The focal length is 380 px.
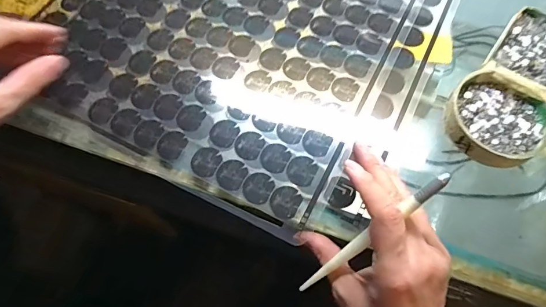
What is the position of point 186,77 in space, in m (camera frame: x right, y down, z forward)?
(-0.080, -0.070, 0.350)

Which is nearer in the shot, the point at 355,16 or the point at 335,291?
the point at 335,291

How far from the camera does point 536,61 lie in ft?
1.116

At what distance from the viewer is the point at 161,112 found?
338mm

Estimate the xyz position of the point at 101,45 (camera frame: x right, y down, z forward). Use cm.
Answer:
(-16.7, -10.6, 37.0)

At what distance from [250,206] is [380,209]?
0.109m

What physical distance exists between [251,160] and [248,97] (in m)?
0.062

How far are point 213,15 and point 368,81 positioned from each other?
0.170 meters

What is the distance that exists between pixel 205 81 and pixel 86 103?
109mm

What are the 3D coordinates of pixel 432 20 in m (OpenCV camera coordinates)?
(0.161, -0.134, 0.373)

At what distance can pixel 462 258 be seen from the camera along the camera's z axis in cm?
28.8

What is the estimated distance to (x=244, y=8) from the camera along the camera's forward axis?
0.383 meters

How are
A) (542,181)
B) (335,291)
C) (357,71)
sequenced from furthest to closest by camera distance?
(542,181)
(357,71)
(335,291)

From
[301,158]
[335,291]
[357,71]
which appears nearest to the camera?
[335,291]

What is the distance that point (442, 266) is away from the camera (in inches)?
9.70

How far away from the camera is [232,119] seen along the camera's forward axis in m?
0.330

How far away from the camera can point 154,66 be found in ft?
1.173

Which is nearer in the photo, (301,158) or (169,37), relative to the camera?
(301,158)

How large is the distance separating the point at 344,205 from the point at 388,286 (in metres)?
0.080

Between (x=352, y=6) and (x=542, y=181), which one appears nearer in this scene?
(x=352, y=6)

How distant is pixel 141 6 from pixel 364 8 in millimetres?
229

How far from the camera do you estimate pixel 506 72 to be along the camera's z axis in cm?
32.2

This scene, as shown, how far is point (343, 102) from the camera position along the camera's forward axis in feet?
1.102
